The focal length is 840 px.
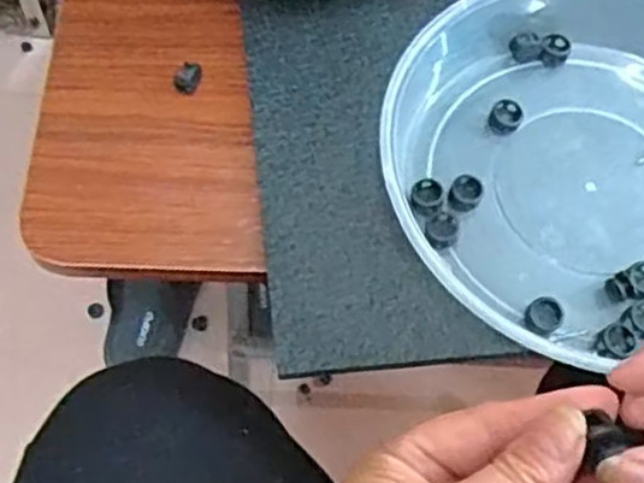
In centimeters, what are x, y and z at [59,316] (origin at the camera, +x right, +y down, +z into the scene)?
(-32.4, 9.2, 103.9)

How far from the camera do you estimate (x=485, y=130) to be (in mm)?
472

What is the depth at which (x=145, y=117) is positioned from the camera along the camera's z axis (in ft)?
1.637

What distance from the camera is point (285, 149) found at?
46.7 centimetres

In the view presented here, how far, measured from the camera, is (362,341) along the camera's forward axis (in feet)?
1.346

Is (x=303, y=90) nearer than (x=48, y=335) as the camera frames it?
Yes

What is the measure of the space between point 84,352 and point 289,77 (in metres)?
0.622

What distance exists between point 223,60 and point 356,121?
99 millimetres

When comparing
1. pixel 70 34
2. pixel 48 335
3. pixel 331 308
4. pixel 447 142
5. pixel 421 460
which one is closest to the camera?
pixel 421 460

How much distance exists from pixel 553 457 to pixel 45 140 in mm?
353

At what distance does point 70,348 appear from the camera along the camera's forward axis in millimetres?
1021

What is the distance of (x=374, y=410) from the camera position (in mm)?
980

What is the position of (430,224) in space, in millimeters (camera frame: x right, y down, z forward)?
(56, -9, 440)

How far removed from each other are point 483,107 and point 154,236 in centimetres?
19.7

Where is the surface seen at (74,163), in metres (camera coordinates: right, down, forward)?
(-0.142, -0.045, 0.481)

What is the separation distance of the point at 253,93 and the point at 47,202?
0.131 m

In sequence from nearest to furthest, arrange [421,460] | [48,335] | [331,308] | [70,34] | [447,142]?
[421,460] < [331,308] < [447,142] < [70,34] < [48,335]

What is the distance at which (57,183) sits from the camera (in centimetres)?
47.2

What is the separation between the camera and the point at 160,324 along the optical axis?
0.998 m

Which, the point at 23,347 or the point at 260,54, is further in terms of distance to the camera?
the point at 23,347

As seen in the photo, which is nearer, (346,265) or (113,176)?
(346,265)

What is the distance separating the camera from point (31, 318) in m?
1.048

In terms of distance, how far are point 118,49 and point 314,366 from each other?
0.249 meters
